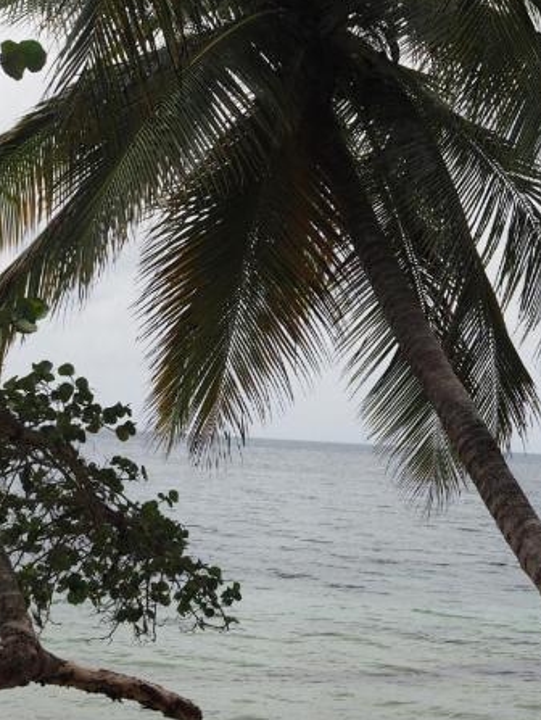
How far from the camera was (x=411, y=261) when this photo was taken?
382 inches

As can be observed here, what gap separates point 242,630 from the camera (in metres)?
19.8

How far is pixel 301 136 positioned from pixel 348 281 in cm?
136

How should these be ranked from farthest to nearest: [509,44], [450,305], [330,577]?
1. [330,577]
2. [450,305]
3. [509,44]

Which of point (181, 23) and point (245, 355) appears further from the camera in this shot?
point (245, 355)

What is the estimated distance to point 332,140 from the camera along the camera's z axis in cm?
885

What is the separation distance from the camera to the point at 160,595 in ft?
20.0

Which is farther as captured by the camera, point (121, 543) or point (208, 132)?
point (208, 132)

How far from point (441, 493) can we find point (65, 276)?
424 centimetres

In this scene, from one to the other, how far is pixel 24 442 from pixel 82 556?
2.50ft

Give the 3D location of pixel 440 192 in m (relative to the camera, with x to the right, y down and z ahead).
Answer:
(1.21, -1.19, 8.69)

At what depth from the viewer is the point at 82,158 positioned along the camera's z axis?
8231 mm

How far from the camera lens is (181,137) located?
24.9 ft

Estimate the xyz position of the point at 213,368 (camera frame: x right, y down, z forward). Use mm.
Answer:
(-449, 65, 9788)

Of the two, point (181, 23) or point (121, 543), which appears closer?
point (181, 23)

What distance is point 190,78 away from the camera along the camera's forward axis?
7685 millimetres

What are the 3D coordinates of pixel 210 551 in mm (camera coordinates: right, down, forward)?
(-1614, 5159, 33184)

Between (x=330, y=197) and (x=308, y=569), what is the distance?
2128 cm

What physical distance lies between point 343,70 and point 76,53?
4.95 meters

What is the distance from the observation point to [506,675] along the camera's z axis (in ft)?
56.2

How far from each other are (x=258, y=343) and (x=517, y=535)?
371 cm

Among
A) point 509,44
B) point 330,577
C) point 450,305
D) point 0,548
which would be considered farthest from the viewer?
point 330,577

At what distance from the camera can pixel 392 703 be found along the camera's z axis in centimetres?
1495
